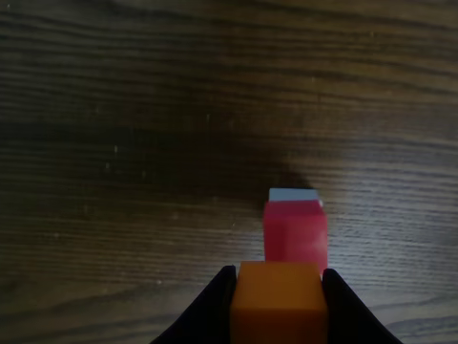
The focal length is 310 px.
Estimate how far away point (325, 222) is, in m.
0.13
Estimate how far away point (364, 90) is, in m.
0.17
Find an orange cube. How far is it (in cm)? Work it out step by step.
Pixel: (278, 305)
Opposite edges: (232, 302), (324, 302)
Span in the image = 324 − 232 = 92 px
Physical span ≈ 2.4 cm
Depth = focal length × physical span / span in the image = 310 × 2.4 / 92 = 8.1 cm
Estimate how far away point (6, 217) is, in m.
0.17
